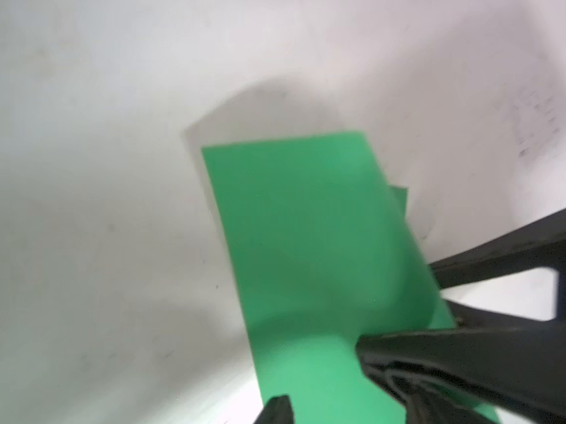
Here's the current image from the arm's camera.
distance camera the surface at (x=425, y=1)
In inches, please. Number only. 5
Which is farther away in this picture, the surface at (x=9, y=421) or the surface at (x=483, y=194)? surface at (x=483, y=194)
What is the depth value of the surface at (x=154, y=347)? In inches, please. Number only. 5
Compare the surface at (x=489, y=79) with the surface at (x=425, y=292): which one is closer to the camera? surface at (x=425, y=292)
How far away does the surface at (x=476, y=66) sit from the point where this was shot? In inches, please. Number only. 6
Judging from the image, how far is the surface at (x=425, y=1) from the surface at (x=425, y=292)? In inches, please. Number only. 5
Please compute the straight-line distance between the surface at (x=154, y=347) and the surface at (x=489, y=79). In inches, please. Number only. 7
